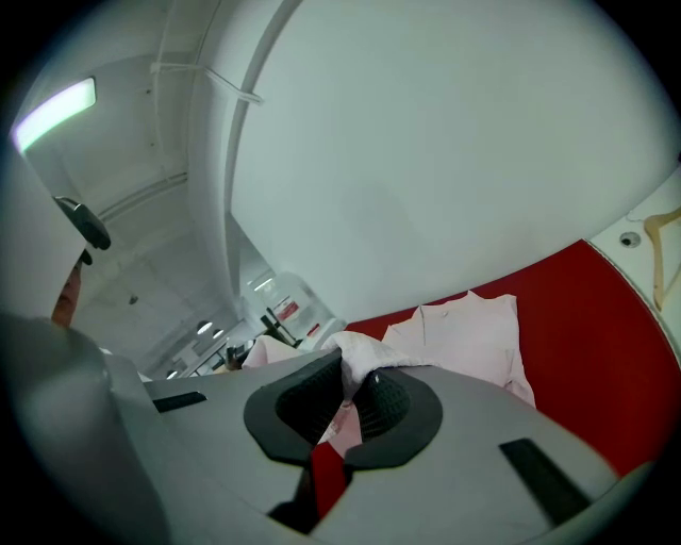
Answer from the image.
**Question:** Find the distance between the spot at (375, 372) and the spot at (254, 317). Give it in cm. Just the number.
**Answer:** 496.2

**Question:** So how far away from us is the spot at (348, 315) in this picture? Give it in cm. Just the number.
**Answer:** 100.3

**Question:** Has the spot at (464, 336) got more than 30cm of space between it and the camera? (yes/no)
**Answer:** yes

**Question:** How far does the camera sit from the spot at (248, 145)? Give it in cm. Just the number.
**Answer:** 72.1

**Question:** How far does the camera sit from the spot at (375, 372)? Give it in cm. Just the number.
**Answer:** 8.0

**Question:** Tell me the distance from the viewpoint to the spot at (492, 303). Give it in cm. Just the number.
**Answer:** 35.8

